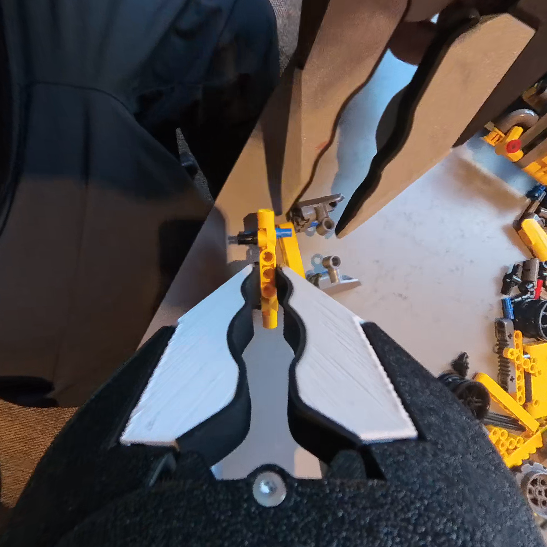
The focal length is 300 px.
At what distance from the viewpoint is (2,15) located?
0.234 metres

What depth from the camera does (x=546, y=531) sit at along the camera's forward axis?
22.7 centimetres

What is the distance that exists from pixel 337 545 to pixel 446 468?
2.8 cm

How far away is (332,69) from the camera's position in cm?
12.0

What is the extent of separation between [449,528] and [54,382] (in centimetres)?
31.0

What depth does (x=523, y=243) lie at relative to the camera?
0.234 m

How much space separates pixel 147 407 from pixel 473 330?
0.761 ft

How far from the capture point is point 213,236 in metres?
0.171

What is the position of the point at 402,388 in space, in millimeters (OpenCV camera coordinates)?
(32, 30, 73)

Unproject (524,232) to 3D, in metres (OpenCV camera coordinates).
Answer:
(0.186, -0.028, 0.226)

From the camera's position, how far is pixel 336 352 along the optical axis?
0.084m

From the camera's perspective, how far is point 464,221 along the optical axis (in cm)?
21.9

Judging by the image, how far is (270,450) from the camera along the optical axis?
0.171 m

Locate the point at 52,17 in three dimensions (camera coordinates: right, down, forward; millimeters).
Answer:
(-174, -198, 253)

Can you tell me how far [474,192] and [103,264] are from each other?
11.65 inches

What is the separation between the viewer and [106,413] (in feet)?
0.214
